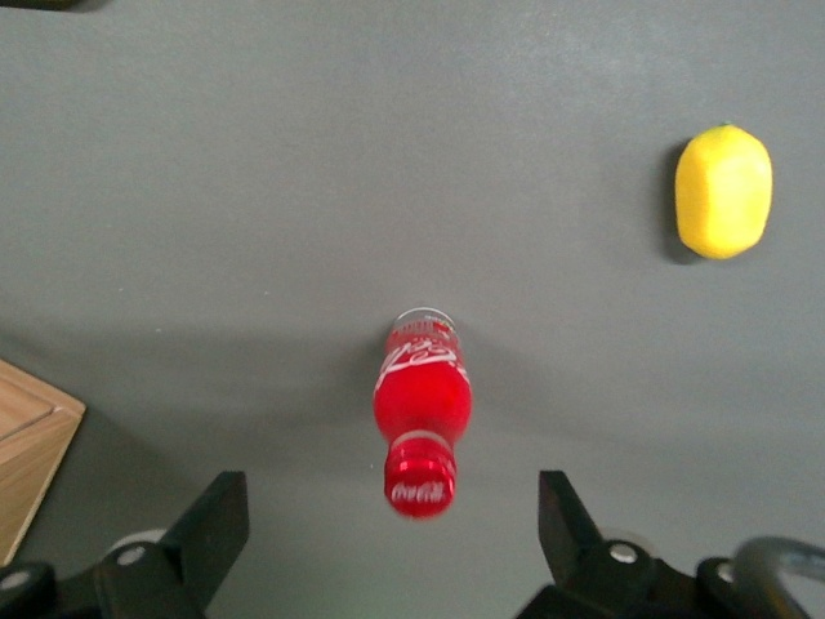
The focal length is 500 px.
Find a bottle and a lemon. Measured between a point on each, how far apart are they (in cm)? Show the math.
Bottle: at (423, 413), depth ~ 21.8 cm
Lemon: at (723, 192), depth ~ 29.4 cm
Gap in the image plane ~ 21.4 cm
Depth gap = 29.4 - 21.8 = 7.6 cm
Total distance = sqrt(gap in the image plane**2 + depth gap**2) = sqrt(21.4**2 + 7.6**2) = 22.7 cm
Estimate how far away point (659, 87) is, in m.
0.322
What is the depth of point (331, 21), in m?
0.314
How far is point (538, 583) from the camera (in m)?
0.407
